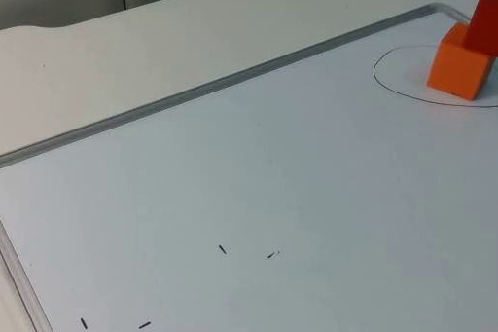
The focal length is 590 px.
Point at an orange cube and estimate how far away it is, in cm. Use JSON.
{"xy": [461, 68], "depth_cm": 59.4}
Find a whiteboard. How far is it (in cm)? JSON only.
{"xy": [307, 228], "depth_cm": 49.9}
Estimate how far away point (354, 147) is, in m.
0.567
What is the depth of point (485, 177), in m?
0.541
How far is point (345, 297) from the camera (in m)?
0.454
